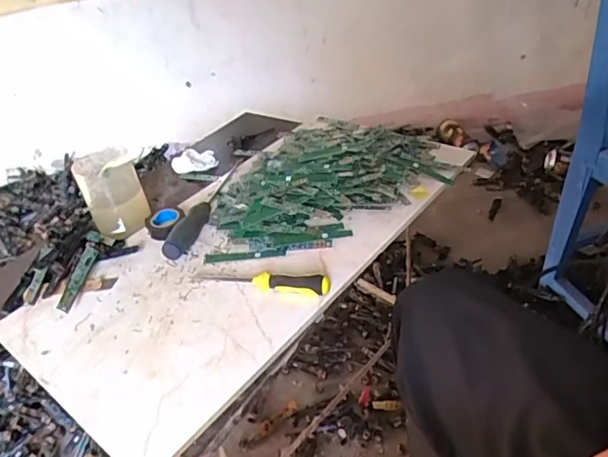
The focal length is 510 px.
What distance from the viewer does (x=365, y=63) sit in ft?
4.17

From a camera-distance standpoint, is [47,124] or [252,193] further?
[47,124]

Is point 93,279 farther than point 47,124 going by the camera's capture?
No

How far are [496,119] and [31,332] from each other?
109.4 cm

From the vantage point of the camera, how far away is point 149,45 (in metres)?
1.33

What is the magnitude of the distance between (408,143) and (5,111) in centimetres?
121.1

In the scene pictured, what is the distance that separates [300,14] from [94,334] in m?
0.91

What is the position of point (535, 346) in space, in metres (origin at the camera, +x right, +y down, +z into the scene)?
(0.201, 0.103, 0.444)

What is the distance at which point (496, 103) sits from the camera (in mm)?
1220

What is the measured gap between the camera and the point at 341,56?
127.2 cm

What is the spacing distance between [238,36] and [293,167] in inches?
29.30

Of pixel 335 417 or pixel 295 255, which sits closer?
pixel 295 255

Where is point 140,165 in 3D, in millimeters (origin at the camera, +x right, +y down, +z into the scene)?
(-465, -178, 1454)

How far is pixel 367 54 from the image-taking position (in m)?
1.24

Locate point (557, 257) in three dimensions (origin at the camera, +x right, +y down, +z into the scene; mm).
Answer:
(421, 48, 850)

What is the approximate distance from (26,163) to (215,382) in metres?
1.28

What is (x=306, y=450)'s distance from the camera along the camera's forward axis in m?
0.86

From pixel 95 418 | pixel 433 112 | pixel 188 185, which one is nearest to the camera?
pixel 95 418

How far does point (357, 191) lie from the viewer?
646mm

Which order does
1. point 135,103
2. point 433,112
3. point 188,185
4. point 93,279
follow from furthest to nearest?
1. point 135,103
2. point 433,112
3. point 188,185
4. point 93,279

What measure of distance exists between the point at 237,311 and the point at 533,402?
0.954ft

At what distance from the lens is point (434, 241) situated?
114.3cm

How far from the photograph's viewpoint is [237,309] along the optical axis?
0.54m
